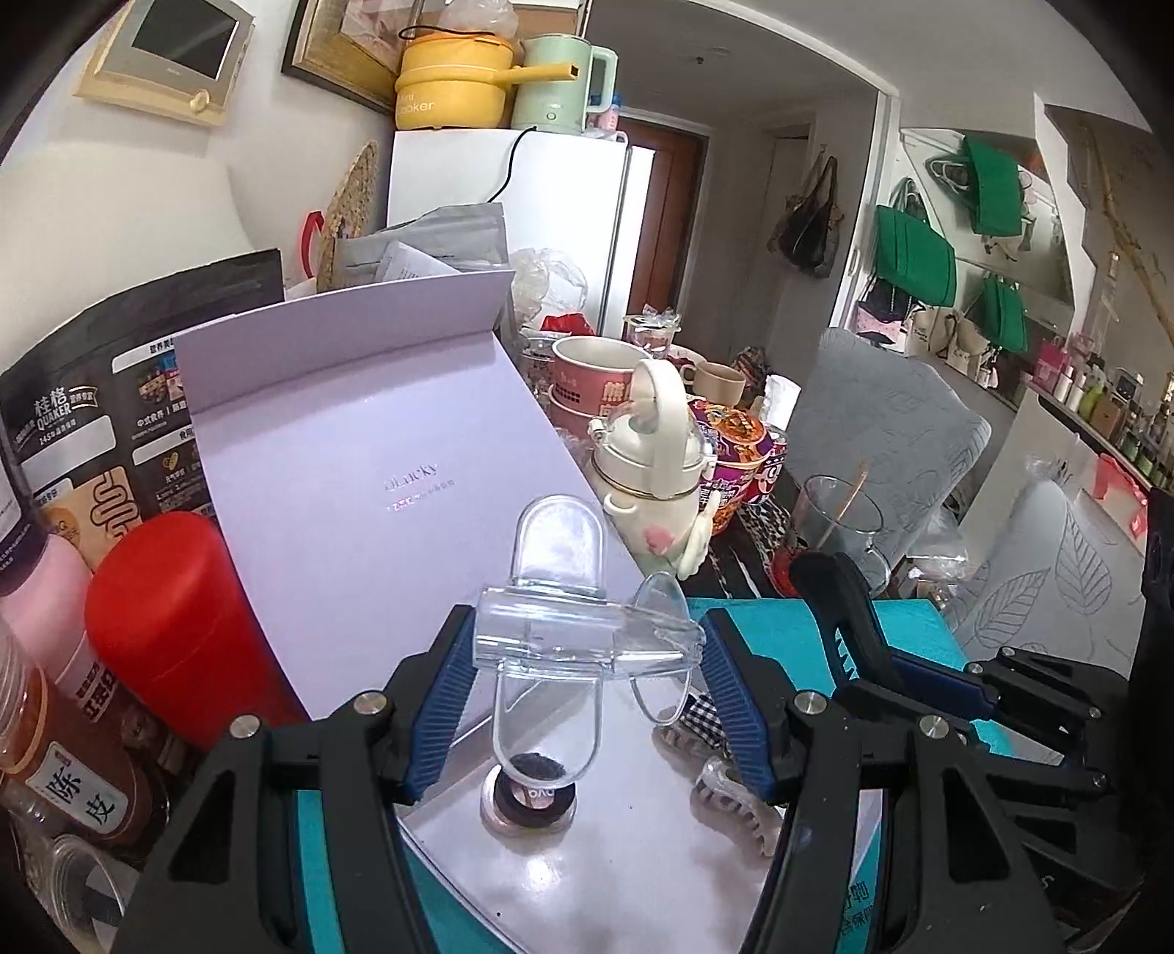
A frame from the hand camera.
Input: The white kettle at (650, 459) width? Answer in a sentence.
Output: The white kettle at (650, 459) is approximately 8.9 cm in width.
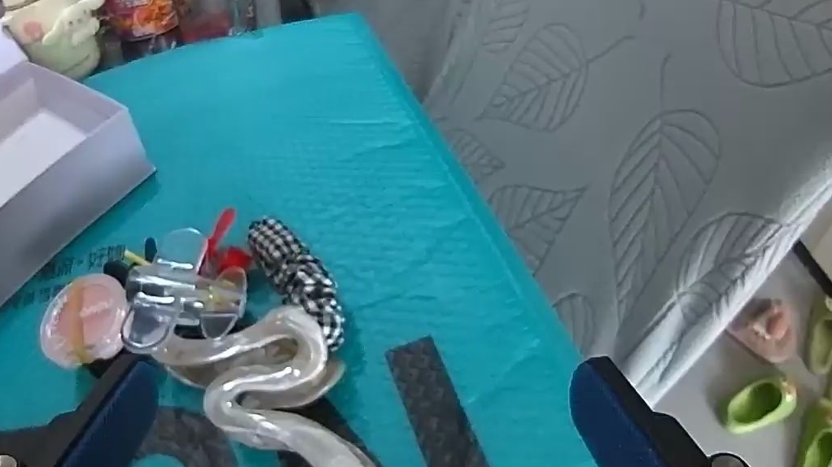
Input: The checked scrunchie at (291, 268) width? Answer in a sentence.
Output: The checked scrunchie at (291, 268) is approximately 2.5 cm in width.
